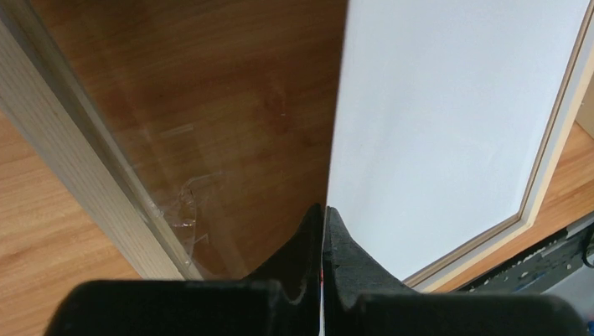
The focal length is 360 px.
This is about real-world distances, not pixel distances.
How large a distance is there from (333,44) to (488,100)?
13.0 centimetres

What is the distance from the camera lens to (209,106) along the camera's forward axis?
0.199 metres

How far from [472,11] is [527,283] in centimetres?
45.4

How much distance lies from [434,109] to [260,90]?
0.120 meters

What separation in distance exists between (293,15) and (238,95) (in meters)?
0.052

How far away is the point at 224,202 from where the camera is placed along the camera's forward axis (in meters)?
0.232

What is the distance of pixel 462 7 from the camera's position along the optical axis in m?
0.206

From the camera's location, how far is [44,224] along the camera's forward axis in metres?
0.195

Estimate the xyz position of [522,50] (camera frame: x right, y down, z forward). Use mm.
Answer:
(156, -82, 239)

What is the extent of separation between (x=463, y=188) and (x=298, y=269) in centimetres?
26.2

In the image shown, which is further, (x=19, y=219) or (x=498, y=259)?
(x=498, y=259)

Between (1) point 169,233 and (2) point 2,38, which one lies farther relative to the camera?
(1) point 169,233

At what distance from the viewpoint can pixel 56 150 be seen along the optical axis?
12.8 cm

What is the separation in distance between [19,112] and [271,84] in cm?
11.7

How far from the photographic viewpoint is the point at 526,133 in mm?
295

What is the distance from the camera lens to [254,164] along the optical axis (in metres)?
0.228

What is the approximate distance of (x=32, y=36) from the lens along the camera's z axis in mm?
115

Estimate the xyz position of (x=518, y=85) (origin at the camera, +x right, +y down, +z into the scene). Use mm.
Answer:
(166, -62, 258)

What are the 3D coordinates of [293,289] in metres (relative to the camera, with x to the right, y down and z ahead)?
(-0.001, 0.023, 0.069)

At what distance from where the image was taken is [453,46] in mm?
219

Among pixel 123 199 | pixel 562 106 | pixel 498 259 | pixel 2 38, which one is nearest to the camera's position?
pixel 2 38

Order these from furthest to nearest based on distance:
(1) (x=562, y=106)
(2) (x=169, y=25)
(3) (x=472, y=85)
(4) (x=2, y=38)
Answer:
(1) (x=562, y=106)
(3) (x=472, y=85)
(2) (x=169, y=25)
(4) (x=2, y=38)

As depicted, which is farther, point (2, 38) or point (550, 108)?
point (550, 108)
